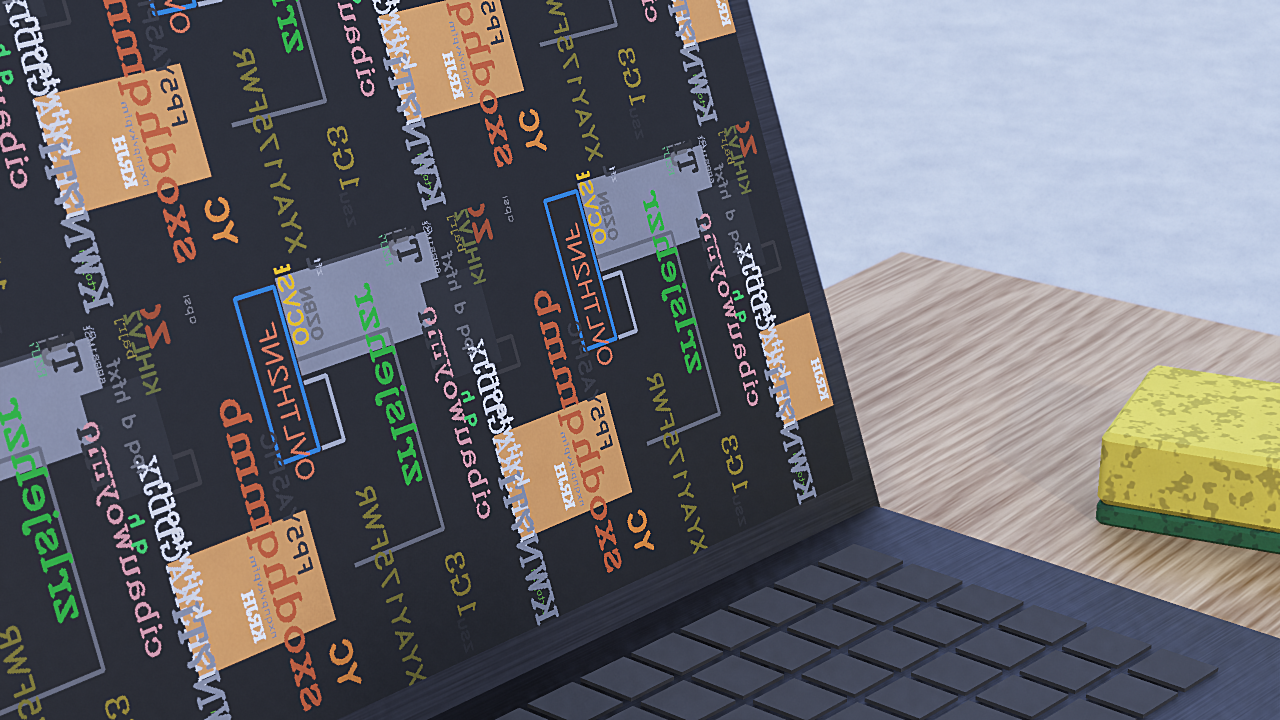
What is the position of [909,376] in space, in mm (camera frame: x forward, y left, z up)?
(986, -86, -5)

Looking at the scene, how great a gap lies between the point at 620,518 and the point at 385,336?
0.286ft

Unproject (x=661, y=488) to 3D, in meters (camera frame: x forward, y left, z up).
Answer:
(0.792, -0.005, -0.033)

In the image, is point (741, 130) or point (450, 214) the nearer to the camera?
point (450, 214)

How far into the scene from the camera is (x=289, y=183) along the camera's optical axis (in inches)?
28.10

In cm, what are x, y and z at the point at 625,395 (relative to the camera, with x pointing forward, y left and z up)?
(78.6, 0.4, -0.9)

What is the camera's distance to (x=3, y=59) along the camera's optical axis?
0.660 meters

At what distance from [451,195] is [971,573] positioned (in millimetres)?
175

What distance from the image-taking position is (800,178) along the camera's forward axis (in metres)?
3.380

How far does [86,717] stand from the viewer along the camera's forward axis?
2.148 ft

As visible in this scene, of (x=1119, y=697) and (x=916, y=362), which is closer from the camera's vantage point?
(x=1119, y=697)

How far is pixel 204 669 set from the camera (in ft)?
2.227

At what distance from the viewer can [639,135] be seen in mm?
802

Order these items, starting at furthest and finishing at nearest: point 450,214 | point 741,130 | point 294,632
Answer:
1. point 741,130
2. point 450,214
3. point 294,632

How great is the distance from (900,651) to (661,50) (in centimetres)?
17.1

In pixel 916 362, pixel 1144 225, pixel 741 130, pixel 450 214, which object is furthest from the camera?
pixel 1144 225

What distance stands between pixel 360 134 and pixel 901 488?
236 mm

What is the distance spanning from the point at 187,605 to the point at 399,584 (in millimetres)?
63

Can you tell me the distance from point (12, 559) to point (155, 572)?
0.122 ft

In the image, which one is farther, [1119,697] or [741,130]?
[741,130]

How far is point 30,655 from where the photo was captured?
646 millimetres

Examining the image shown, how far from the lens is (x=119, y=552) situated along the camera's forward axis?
666 millimetres

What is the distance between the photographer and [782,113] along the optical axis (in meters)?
3.628
